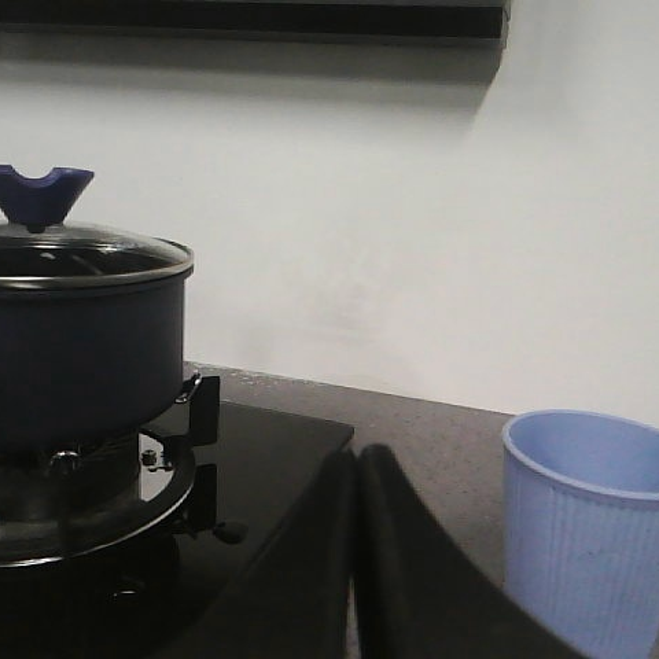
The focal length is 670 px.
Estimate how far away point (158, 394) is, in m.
0.37
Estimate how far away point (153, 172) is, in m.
0.64
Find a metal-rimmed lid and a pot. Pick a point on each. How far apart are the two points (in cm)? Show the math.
Metal-rimmed lid: pixel (30, 250), depth ≈ 37.4 cm
Pot: pixel (51, 321), depth ≈ 31.1 cm
Offset in the image plane ≈ 5.6 cm
Depth offset = 37.4 - 31.1 = 6.3 cm
Straight-line distance = √(offset in the image plane² + depth offset²) = √(5.6² + 6.3²) = 8.4 cm
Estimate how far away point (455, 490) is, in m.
0.45
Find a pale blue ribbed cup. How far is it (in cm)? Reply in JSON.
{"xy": [603, 490], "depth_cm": 24.2}
